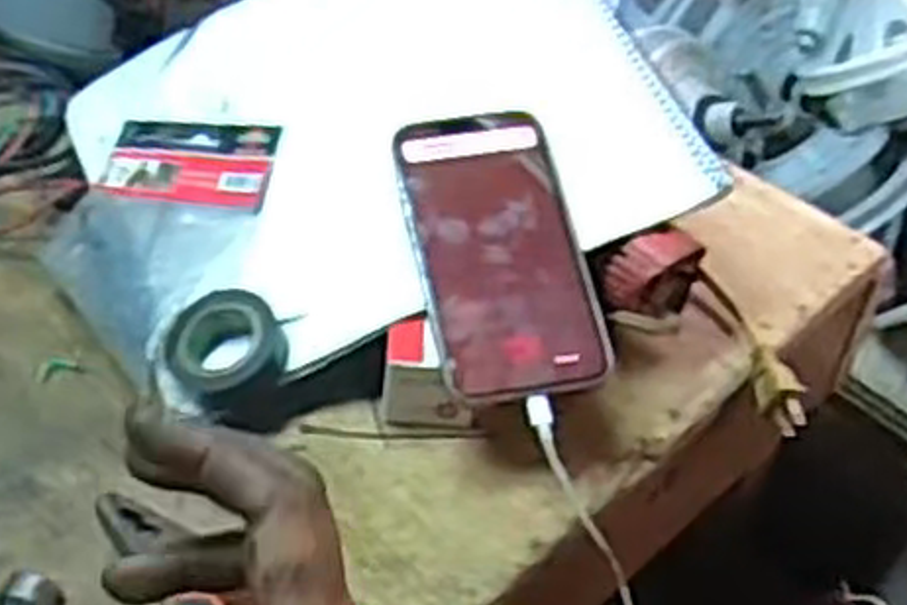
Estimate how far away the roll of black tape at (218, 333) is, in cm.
66.1
